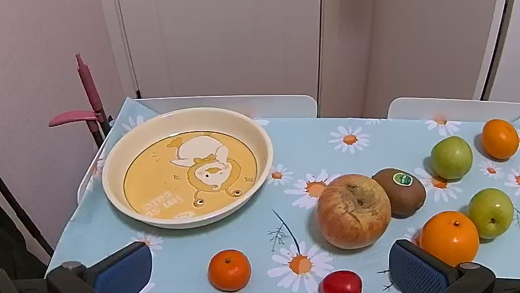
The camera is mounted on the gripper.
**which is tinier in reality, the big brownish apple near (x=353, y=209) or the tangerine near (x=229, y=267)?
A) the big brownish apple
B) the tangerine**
B) the tangerine

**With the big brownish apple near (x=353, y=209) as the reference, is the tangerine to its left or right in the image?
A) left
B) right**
A) left

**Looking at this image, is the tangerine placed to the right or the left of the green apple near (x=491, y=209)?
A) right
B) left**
B) left

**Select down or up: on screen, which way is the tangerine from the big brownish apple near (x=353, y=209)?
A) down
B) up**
A) down

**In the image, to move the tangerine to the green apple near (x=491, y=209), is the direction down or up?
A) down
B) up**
B) up

